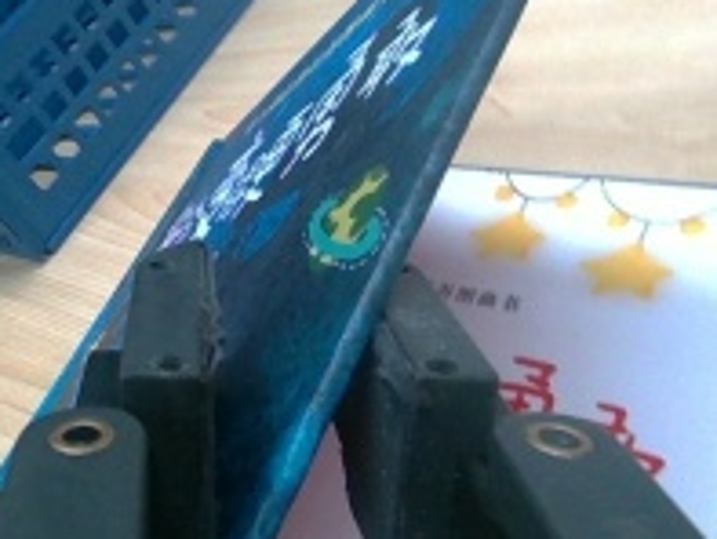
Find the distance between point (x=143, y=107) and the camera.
About 39.6 cm
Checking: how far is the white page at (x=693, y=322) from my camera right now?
About 21.6 cm
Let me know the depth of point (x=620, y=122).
About 27.3 cm
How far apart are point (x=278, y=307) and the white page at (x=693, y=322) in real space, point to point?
About 13.8 cm
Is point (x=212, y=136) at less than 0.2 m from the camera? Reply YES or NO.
NO
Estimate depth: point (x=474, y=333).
About 23.9 cm
